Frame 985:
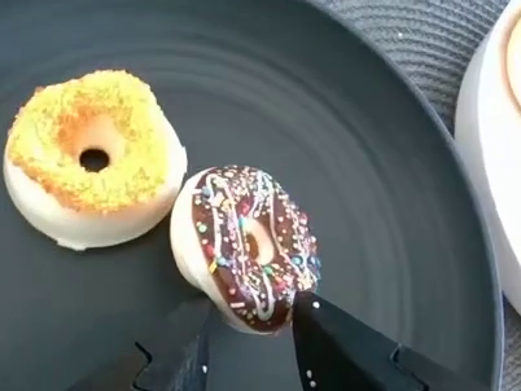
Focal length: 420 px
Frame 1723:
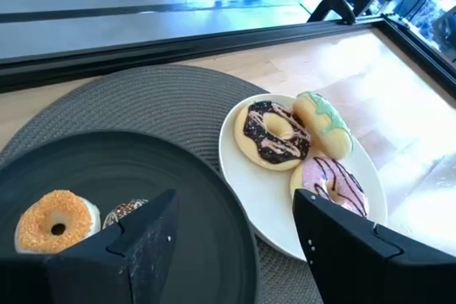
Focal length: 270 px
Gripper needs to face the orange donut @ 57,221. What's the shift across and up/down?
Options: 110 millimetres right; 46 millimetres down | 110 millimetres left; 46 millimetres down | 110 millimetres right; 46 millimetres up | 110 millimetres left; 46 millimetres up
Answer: 110 millimetres left; 46 millimetres down
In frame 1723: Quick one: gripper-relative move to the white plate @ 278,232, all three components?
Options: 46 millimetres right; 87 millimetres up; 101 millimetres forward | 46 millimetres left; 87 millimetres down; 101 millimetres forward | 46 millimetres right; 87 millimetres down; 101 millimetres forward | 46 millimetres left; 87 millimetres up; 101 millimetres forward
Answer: 46 millimetres right; 87 millimetres down; 101 millimetres forward
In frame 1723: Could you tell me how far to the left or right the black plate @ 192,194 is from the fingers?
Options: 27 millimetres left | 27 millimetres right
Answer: 27 millimetres left
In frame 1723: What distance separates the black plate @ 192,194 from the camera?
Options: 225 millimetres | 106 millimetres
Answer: 225 millimetres
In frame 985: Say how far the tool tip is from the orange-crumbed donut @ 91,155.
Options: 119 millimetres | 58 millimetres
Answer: 58 millimetres
